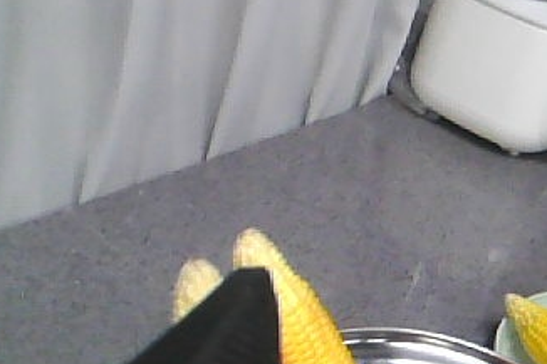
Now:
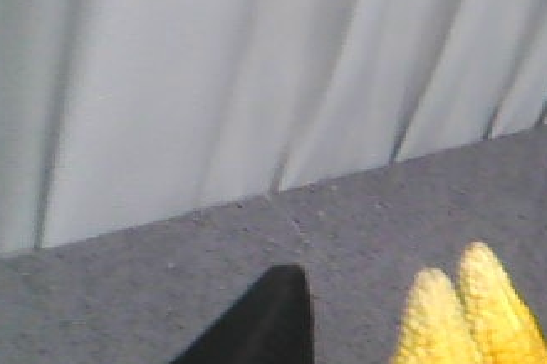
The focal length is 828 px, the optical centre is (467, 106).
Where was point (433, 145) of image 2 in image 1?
[247, 137]
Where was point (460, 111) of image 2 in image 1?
[269, 102]
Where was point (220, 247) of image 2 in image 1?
[20, 269]
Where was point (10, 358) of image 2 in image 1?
out of view
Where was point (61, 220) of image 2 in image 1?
out of view
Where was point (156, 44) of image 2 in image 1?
out of view
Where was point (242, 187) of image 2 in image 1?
[38, 205]
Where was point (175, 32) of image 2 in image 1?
out of view
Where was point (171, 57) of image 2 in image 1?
out of view
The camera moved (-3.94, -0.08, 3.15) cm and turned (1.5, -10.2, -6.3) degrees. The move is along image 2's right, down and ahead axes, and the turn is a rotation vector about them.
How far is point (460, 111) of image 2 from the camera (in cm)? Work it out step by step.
In image 1: (269, 102)
Lens distortion: small
Without the rotation = (269, 102) rotated by (-1.5, 10.2, 6.3) degrees = (420, 110)
Parallax in x = 420 − 460 = -40 px
Pixels from centre = 420 − 467 = -47 px
Depth = (focal length × move right − pixels from centre × move ahead) / parallax = (828 × (-3.94) − (-47) × 3.15) / (-40) = (-3262.32 − (-148.05)) / (-40) = -3114.27 / (-40) = 77.9 cm
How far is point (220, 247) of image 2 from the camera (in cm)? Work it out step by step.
In image 1: (20, 269)
Lens distortion: too large to triangulate
Depth ≈ 60.9 cm
